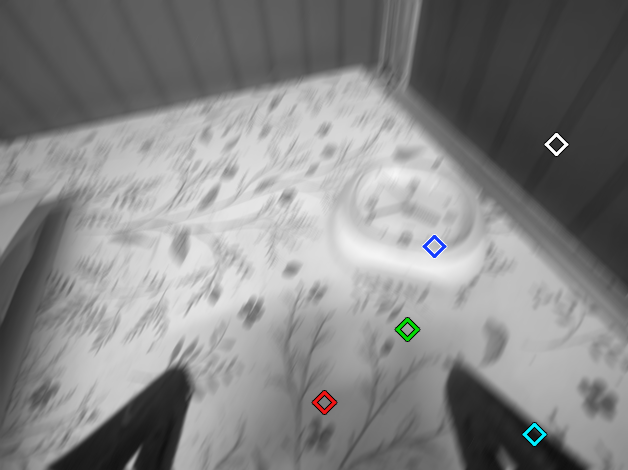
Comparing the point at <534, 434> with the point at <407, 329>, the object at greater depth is the point at <407, 329>.
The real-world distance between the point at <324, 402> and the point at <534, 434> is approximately 10.4 centimetres.
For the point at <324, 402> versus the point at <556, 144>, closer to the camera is the point at <324, 402>.
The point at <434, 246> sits 15.7 centimetres from the camera.
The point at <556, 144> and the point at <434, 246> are 18.6 centimetres apart.
